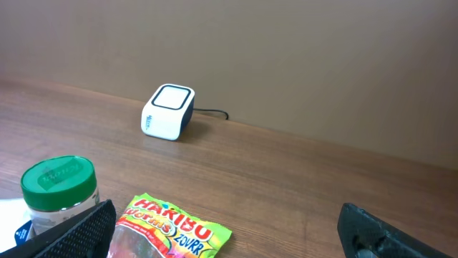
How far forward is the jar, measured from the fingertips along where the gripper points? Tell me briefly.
Close to 119 millimetres.
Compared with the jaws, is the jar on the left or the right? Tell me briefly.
Should be left.
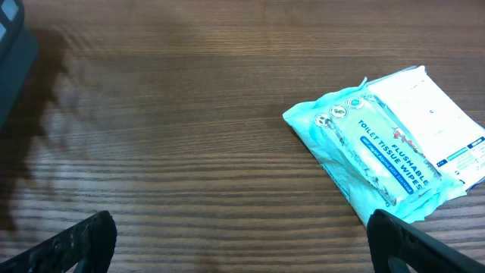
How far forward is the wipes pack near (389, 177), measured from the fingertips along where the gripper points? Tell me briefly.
Close to 73 millimetres.
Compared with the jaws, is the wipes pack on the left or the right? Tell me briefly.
Should be right.
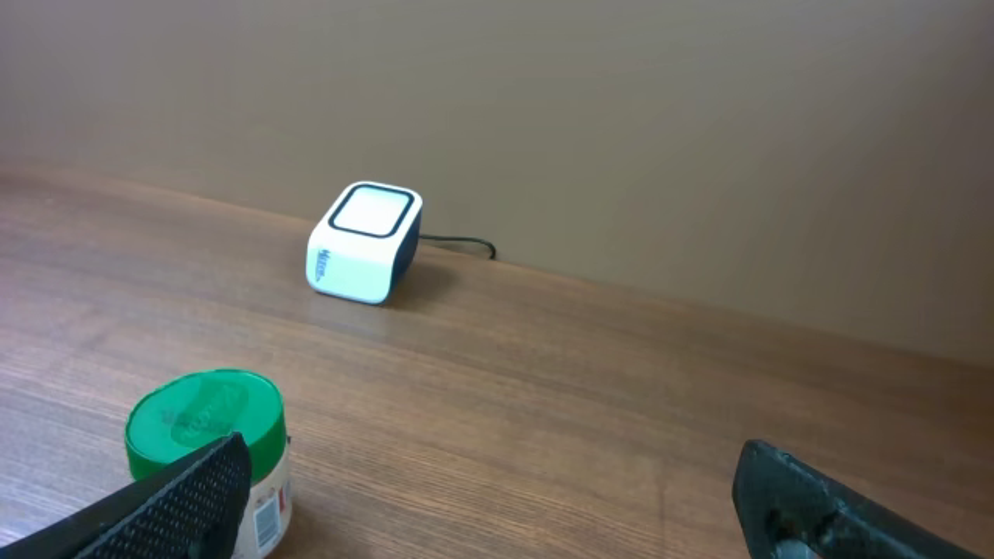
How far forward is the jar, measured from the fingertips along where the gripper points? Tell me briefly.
Close to 118 millimetres.
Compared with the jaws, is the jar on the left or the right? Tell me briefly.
Should be left.
